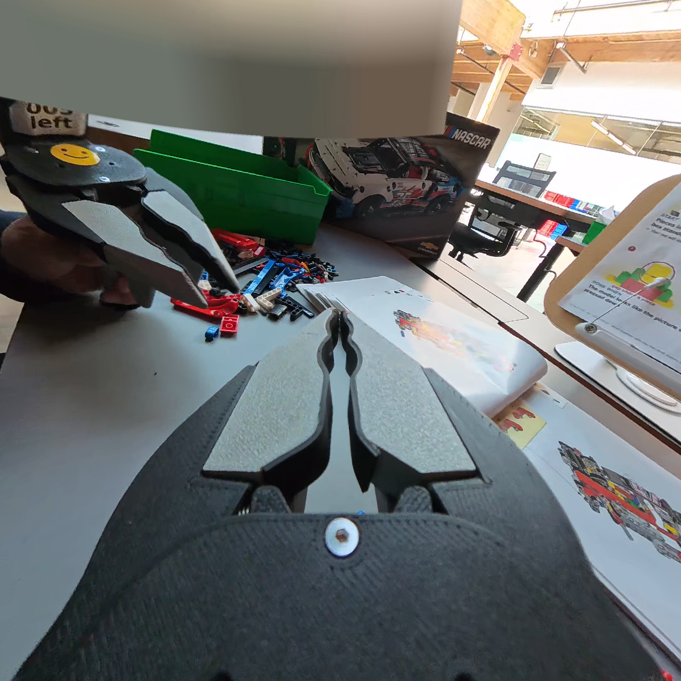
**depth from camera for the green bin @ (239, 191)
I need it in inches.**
17.2

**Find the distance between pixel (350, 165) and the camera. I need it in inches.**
24.1

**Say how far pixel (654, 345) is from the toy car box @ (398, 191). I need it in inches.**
19.9

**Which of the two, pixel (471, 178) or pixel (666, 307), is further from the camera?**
pixel (471, 178)

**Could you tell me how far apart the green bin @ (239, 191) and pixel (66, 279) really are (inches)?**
11.0

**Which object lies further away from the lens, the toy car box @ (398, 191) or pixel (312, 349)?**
toy car box @ (398, 191)

